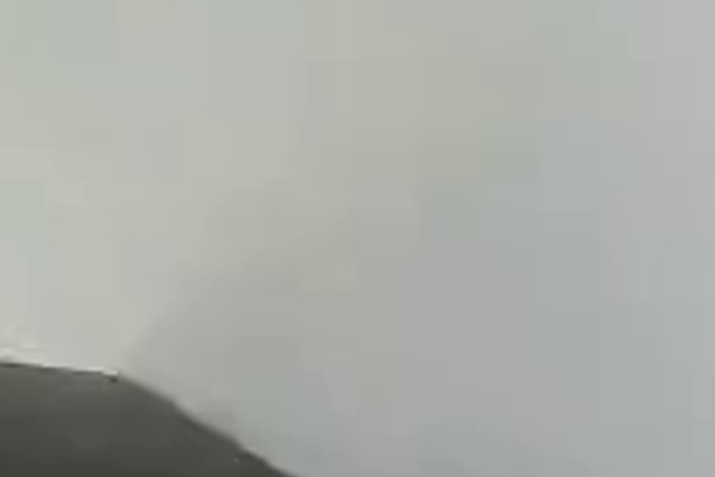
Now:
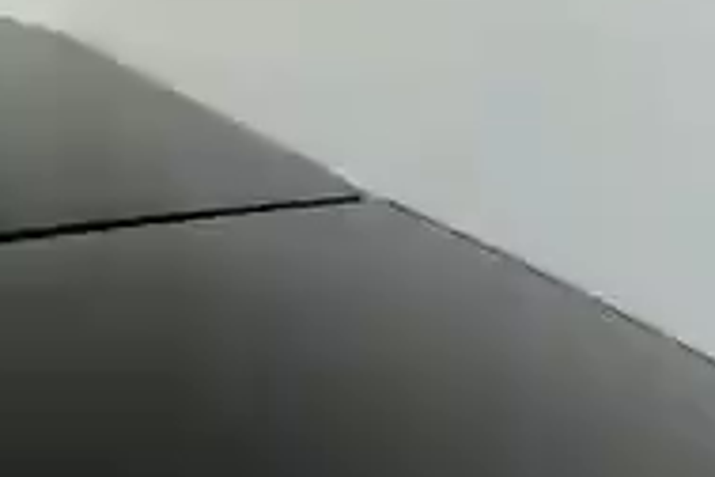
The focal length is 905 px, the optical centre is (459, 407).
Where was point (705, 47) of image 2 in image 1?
[702, 434]
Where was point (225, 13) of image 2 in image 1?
[279, 374]
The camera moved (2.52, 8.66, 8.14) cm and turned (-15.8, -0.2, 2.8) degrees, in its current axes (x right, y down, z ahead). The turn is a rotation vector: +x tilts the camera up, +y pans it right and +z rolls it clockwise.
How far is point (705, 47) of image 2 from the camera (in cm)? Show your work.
Same point in image 1: (702, 434)
Lens distortion: small
With the camera's turn undone = (702, 434) rotated by (15.8, 0.2, -2.8) degrees = (708, 167)
Disparity in y = 167 - 47 = 120 px
Pixels from centre = 167 - 407 = -240 px
Depth = (focal length * move down - pixels from centre * move ahead) / disparity = (905 * 8.66 - (-240) * 8.14) / 120 = (7837.3 - (-1953.6)) / 120 = 9790.9 / 120 = 81.6 cm
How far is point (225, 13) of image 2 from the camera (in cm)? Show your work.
Same point in image 1: (279, 374)
Lens distortion: small
With the camera's turn undone = (279, 374) rotated by (15.8, 0.2, -2.8) degrees = (266, 125)
Disparity in y = 125 - 13 = 112 px
Pixels from centre = 125 - 407 = -282 px
Depth = (focal length * move down - pixels from centre * move ahead) / disparity = (905 * 8.66 - (-282) * 8.14) / 112 = (7837.3 - (-2295.48)) / 112 = 10132.78 / 112 = 90.5 cm
